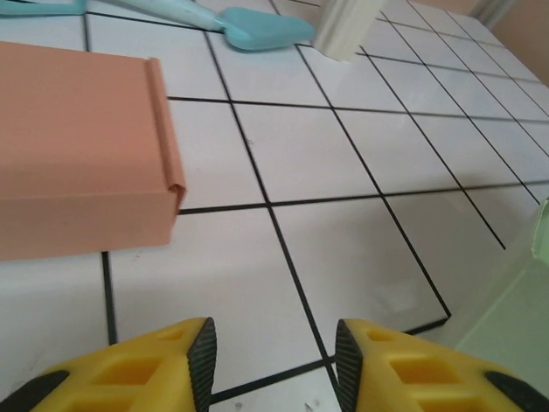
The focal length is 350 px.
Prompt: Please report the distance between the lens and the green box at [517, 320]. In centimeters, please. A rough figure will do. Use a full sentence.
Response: The camera's distance to the green box at [517, 320] comes out to 14 centimeters.

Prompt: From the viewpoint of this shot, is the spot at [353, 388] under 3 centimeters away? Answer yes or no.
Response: No

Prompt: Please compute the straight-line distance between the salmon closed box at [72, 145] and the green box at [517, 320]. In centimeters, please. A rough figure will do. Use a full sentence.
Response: The estimated distance from the green box at [517, 320] to the salmon closed box at [72, 145] is 21 centimeters.

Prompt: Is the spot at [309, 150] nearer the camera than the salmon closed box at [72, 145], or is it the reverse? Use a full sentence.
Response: Comparing how far the spot at [309, 150] and the salmon closed box at [72, 145] are from the camera, the nearer is the salmon closed box at [72, 145].

